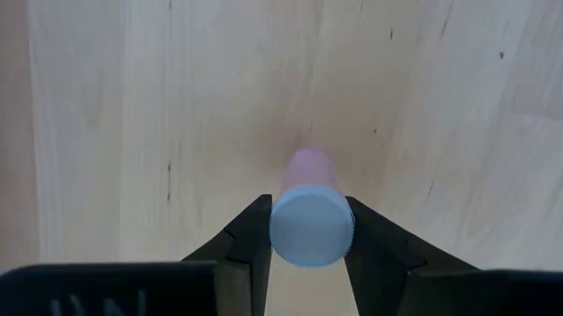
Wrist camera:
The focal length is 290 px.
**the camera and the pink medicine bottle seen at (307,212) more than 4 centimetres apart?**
yep

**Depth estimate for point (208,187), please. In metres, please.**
approx. 0.158 metres

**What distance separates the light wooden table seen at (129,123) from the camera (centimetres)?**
approx. 15.1 centimetres

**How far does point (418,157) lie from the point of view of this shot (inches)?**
approx. 5.9 inches

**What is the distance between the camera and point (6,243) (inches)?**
approx. 6.7 inches

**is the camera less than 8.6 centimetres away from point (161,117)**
nope

